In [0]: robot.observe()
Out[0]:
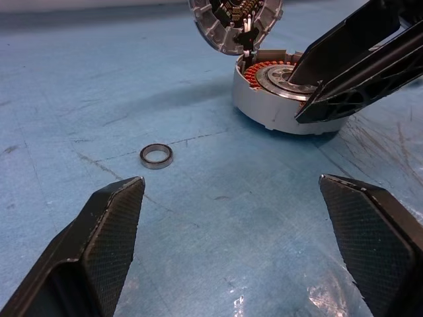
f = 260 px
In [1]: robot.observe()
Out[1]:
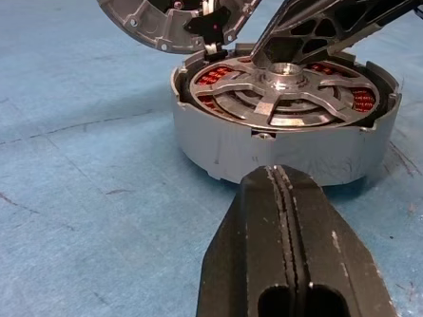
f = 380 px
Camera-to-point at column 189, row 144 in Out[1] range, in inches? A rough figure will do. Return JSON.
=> {"value_in": 6}
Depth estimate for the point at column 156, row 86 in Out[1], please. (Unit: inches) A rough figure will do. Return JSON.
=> {"value_in": 9}
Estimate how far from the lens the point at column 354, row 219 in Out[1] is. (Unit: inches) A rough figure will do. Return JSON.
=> {"value_in": 6}
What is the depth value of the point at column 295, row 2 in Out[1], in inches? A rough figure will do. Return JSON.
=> {"value_in": 6}
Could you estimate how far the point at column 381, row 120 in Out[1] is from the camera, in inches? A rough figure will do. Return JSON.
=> {"value_in": 5}
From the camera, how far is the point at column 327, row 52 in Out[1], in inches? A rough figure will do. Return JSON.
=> {"value_in": 6}
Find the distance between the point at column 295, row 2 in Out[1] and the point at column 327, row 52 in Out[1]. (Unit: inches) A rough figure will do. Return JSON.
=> {"value_in": 1}
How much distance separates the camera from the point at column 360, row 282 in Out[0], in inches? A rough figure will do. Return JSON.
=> {"value_in": 3}
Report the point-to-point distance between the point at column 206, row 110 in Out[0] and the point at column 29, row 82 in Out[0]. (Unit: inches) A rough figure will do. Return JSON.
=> {"value_in": 7}
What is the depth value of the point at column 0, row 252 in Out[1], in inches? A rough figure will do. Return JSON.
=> {"value_in": 5}
